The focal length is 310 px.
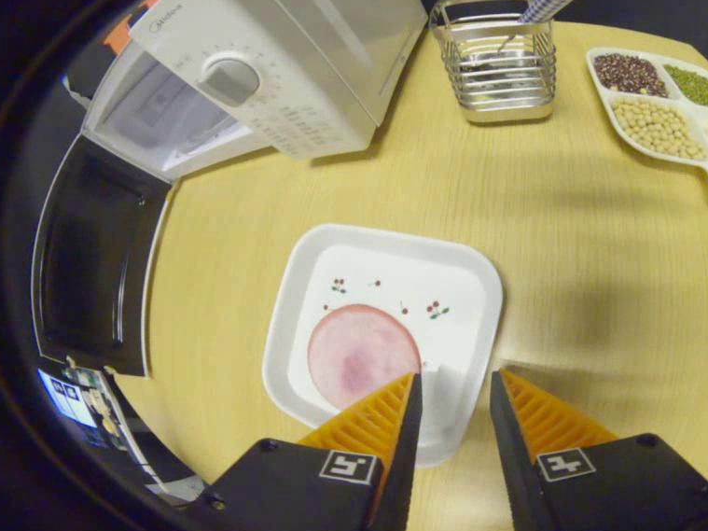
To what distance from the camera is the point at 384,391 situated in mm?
126

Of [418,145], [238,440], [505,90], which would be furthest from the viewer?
[238,440]

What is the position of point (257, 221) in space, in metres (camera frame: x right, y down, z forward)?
(-0.098, -0.047, 0.286)

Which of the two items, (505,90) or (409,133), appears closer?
(505,90)

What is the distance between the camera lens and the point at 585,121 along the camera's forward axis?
145 millimetres

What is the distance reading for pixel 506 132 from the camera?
0.177 metres

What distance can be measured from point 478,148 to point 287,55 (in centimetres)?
15.0

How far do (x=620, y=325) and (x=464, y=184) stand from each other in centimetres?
14.4

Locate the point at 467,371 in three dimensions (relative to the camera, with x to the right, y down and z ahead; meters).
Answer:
(0.059, 0.068, 0.147)

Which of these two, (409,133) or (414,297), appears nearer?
(414,297)

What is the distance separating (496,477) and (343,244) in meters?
0.204

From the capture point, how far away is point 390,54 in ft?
0.684

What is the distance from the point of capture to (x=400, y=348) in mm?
167

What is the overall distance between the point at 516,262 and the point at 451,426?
117mm

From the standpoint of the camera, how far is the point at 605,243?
0.414ft

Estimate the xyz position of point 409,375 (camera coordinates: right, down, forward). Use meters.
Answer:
(0.025, 0.063, 0.140)

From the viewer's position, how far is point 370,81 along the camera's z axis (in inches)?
7.63

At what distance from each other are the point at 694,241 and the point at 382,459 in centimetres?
21.6

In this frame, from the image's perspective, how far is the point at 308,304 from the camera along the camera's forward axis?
21.4 centimetres

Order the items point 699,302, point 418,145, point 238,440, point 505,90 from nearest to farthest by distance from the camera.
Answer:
1. point 699,302
2. point 505,90
3. point 418,145
4. point 238,440

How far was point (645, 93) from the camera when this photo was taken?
106 millimetres

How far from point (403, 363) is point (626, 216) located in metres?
0.171
